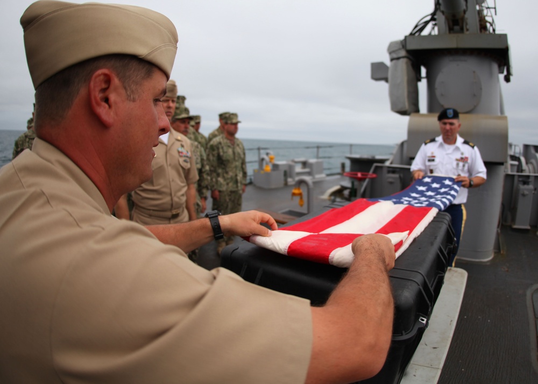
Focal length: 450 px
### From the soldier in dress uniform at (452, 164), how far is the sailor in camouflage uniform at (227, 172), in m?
Around 2.258 meters

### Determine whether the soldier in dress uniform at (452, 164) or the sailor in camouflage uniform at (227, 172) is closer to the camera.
The soldier in dress uniform

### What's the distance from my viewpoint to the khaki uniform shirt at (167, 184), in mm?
Around 3149 millimeters

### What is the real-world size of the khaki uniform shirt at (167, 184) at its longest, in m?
Around 0.663 meters

